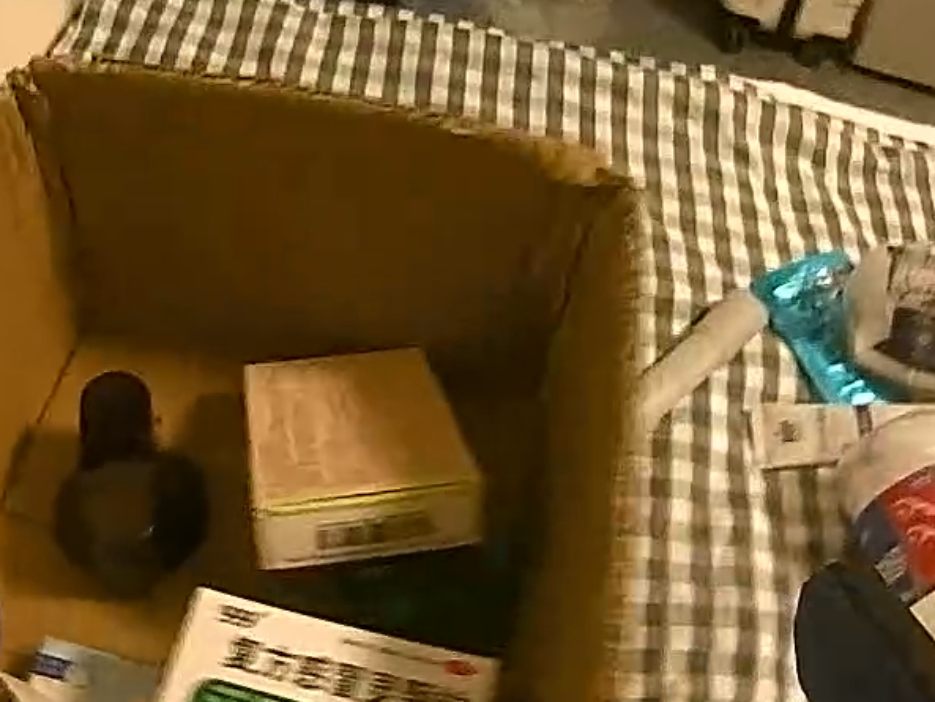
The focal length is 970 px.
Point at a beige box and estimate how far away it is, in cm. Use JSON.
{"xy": [358, 455], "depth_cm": 32.6}
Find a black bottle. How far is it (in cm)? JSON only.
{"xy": [126, 478], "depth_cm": 33.9}
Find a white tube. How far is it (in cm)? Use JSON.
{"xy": [702, 352], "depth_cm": 44.4}
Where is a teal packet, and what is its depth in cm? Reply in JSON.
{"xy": [820, 321], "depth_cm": 46.5}
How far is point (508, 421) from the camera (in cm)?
39.9
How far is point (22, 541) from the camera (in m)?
0.354
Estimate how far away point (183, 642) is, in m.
0.264
